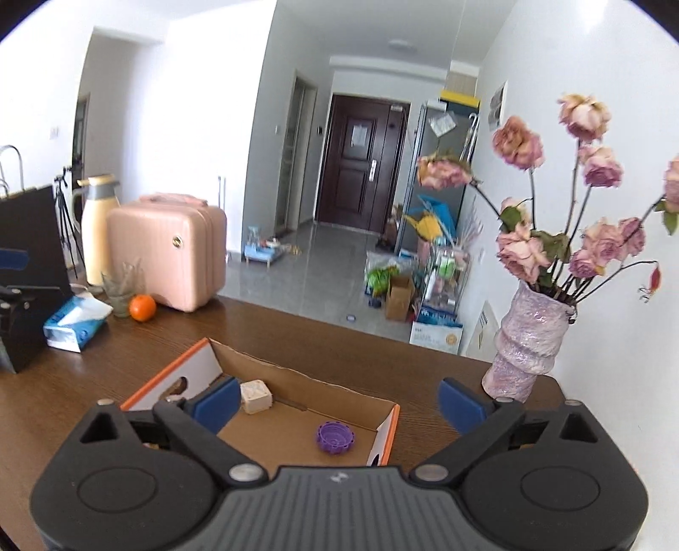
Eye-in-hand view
1. Let me know the depth of the cardboard box at (x=340, y=390). A rough figure will do.
0.4 metres.
2. how far between the flower vase at (x=528, y=343) and the point at (x=463, y=411)
A rough figure will do.
0.5 metres.
3. does the flower vase at (x=528, y=343) sit closer to the lens than the orange at (x=142, y=307) does
Yes.
4. Any idea how far the point at (x=392, y=265) is from the purple cap at (x=335, y=438)? A rough figure will do.
2.4 metres.
